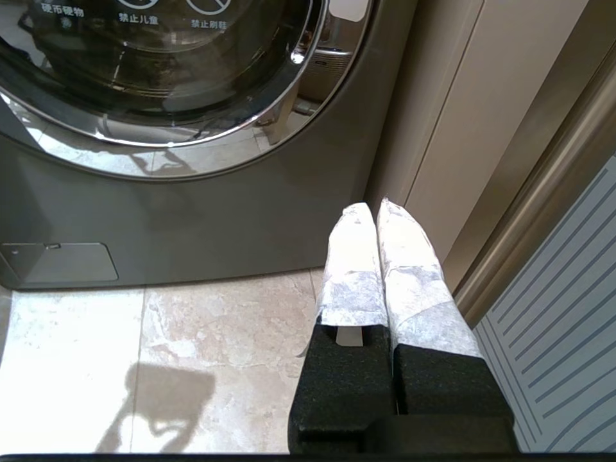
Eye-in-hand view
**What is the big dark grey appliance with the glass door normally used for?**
It is normally used for doing laundry.

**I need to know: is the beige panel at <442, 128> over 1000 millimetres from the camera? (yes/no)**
No.

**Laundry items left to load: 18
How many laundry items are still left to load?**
There are 18 laundry items left to load.

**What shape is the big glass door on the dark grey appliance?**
Round

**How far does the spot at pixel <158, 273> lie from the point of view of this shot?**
778 millimetres.

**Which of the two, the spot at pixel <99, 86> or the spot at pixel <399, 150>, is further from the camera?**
The spot at pixel <399, 150>.

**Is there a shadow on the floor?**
Yes, there is.

